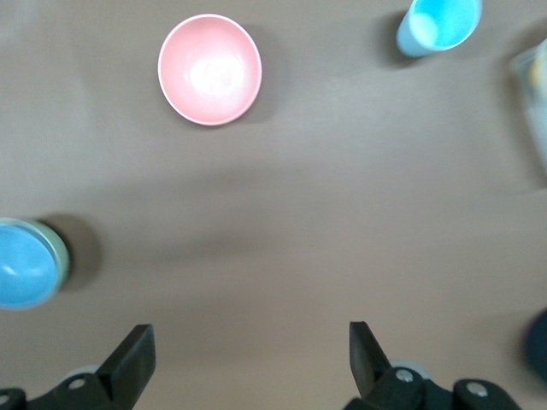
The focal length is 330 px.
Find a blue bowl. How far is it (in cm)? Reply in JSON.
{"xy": [20, 269], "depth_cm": 52.3}
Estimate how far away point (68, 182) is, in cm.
52.1
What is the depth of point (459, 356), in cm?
55.3
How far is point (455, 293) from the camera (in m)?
0.53
